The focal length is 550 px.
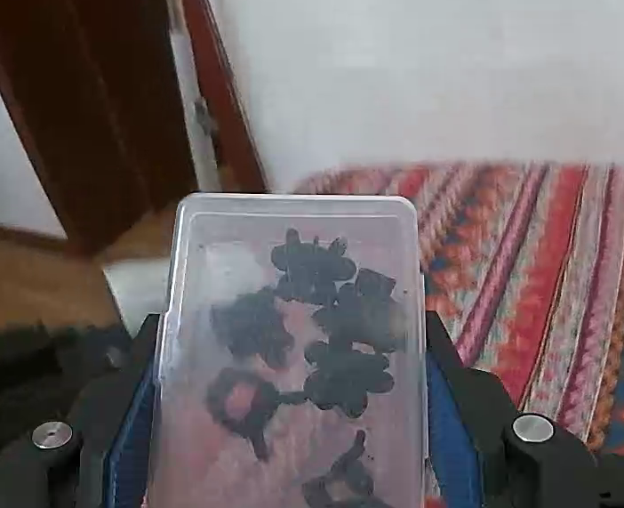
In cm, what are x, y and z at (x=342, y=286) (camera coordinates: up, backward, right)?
(-0.7, -11.5, 0.6)

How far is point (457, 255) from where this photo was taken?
587 millimetres

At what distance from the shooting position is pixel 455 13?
2.285 ft

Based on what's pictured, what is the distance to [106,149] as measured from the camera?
5.709ft

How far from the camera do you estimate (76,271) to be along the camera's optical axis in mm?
1829

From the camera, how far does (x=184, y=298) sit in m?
0.11

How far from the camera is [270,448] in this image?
10.0cm

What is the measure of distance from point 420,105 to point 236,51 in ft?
1.19

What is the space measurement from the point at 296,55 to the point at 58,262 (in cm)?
144.4

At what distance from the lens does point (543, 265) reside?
531 millimetres

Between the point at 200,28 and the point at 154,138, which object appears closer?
the point at 200,28

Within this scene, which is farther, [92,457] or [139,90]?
[139,90]

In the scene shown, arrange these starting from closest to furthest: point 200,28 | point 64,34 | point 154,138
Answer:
point 200,28
point 64,34
point 154,138

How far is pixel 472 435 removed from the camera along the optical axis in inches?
3.17

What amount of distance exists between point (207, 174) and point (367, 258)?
90.3 cm

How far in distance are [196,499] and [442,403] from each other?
0.05m

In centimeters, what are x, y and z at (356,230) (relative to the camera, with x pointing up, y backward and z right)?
(0.5, -12.4, 1.0)

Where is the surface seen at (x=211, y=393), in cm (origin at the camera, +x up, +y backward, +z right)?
(-2.7, -10.3, -1.9)

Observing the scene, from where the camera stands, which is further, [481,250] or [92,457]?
[481,250]

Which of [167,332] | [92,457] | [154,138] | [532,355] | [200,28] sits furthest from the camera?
[154,138]

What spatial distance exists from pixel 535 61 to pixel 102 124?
1450mm

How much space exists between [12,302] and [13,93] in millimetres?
750

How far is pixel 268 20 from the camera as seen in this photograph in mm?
869
